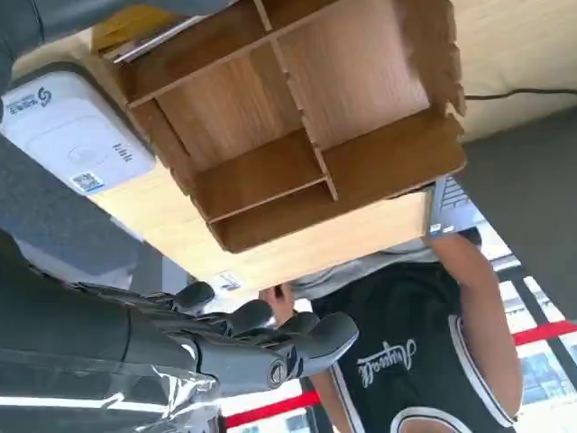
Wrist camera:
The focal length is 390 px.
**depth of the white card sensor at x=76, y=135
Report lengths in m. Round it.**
It's roughly 0.31 meters from the lens.

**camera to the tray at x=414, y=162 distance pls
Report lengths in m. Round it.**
Roughly 0.28 meters from the viewpoint.

